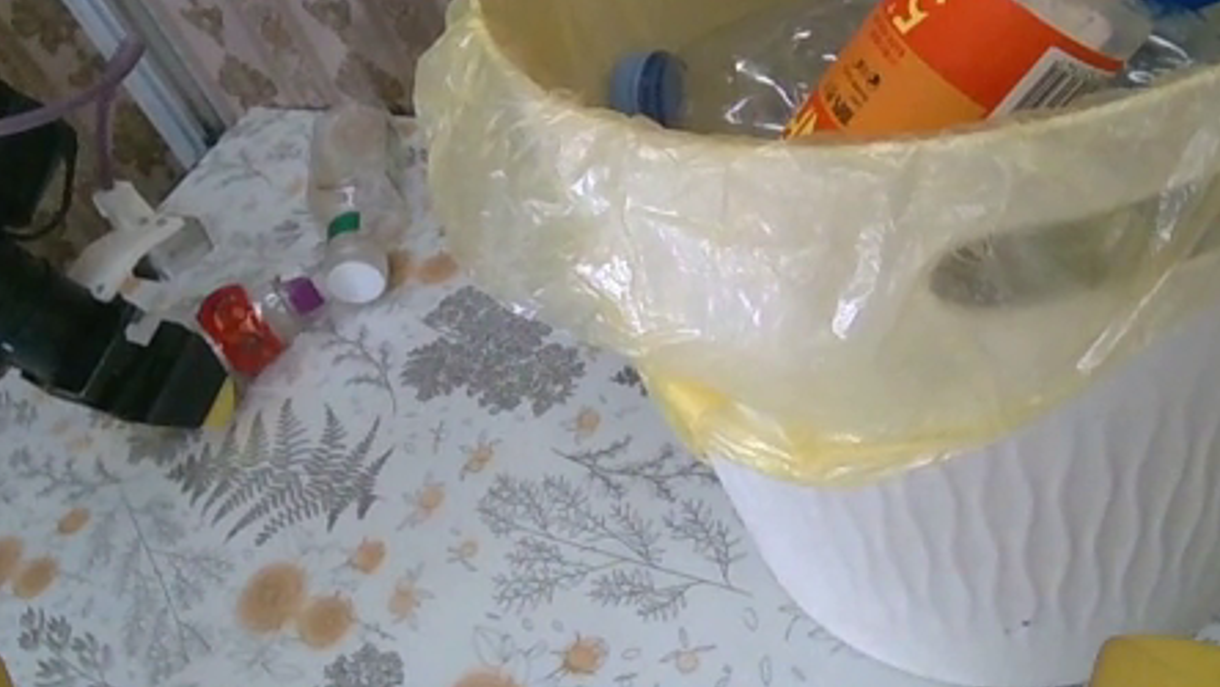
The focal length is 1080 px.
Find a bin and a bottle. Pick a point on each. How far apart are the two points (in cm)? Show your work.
Bin: at (1023, 465), depth ≈ 28.9 cm
Bottle: at (353, 163), depth ≈ 73.0 cm
Offset across the image ≈ 29.1 cm
Depth offset = 73.0 − 28.9 = 44.1 cm
Straight-line distance = √(offset across the image² + depth offset²) = √(29.1² + 44.1²) = 52.8 cm
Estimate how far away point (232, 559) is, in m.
0.599
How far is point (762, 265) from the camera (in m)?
0.226
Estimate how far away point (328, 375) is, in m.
0.676
